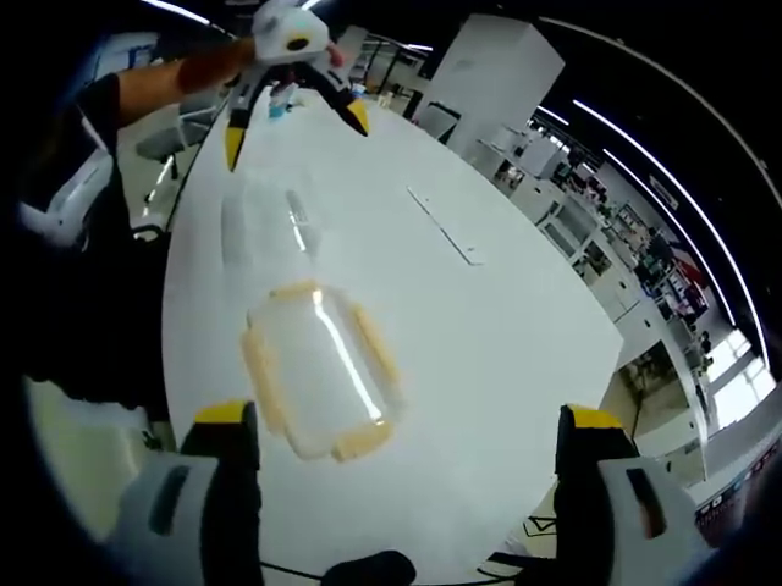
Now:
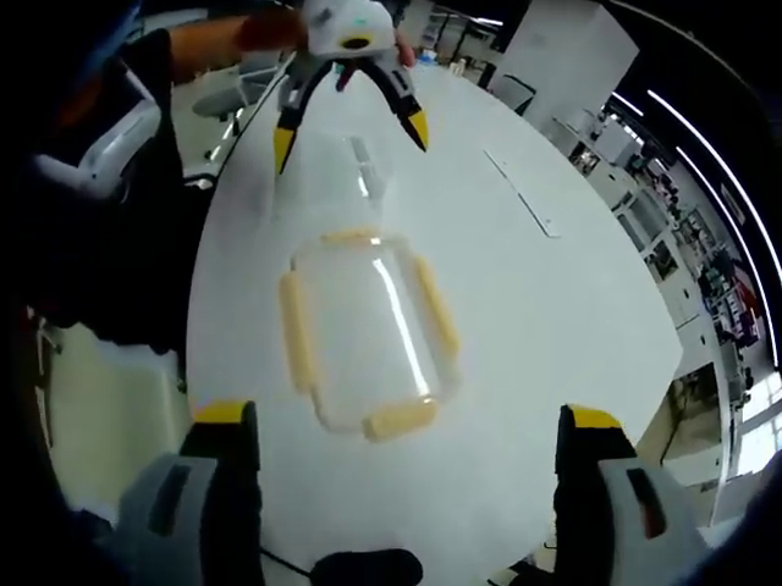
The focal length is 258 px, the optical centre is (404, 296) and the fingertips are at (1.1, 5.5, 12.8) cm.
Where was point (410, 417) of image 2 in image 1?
[369, 438]
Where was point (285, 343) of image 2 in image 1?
[254, 392]
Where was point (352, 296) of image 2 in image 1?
[304, 344]
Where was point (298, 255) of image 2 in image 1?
[252, 313]
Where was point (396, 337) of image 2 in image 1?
[345, 374]
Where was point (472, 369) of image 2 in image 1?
[416, 393]
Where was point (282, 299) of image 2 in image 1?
[246, 355]
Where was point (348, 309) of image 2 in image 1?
[302, 356]
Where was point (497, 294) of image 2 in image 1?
[428, 326]
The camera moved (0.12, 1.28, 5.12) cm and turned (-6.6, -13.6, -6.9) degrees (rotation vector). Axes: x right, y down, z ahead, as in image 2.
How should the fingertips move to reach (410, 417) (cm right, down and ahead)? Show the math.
Match in image 1: (369, 438)
Lens distortion: too large to triangulate
Depth ~ 22.0 cm
Right of the camera ~ 0.6 cm
Down from the camera ~ 11.2 cm
Offset = (right, down, depth) - fingertips = (0.6, 11.2, 22.0) - (1.1, 5.5, 12.8) = (-0.5, 5.7, 9.2) cm
Would the fingertips close on that exact spot? no
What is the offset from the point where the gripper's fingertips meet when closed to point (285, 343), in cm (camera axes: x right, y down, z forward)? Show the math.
Match in image 1: (254, 392)
Lens distortion: too large to triangulate
Depth ~ 22.3 cm
Right of the camera ~ -11.3 cm
Down from the camera ~ 4.5 cm
Offset = (right, down, depth) - fingertips = (-11.3, 4.5, 22.3) - (1.1, 5.5, 12.8) = (-12.4, -1.0, 9.5) cm
Would the fingertips close on that exact spot? no
